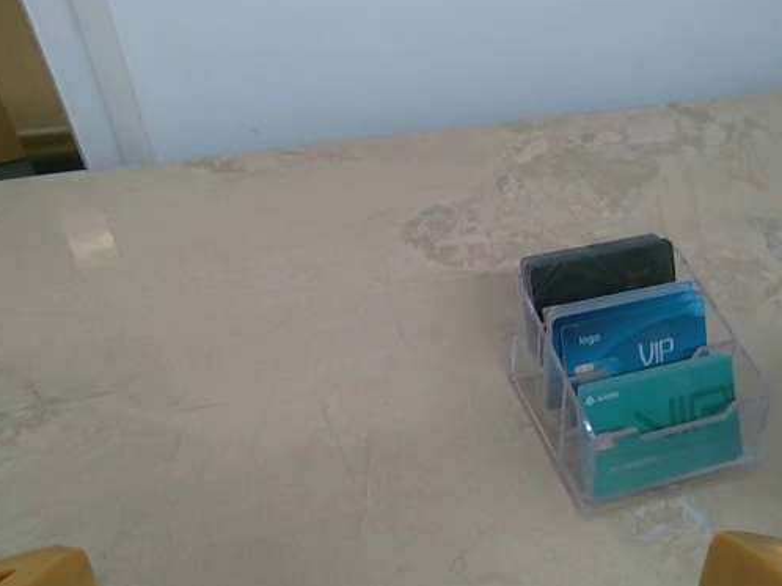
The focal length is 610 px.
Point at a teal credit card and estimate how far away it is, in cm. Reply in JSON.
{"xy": [638, 404], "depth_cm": 30.8}
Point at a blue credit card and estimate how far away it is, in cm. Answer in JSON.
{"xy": [610, 344], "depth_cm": 32.1}
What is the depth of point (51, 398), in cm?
36.0
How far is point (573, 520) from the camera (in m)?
0.310
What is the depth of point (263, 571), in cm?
29.2
